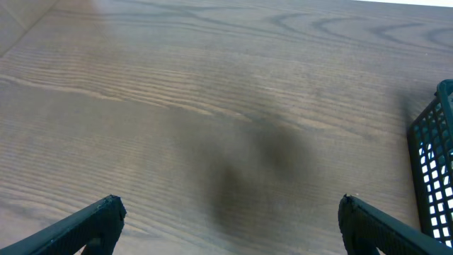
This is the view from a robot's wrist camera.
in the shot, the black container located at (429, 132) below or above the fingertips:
Above.
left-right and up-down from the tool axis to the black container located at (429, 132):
Right: 0.24 m / down: 0.05 m.
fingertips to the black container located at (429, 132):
0.30 m.
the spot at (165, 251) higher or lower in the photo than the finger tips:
Lower.
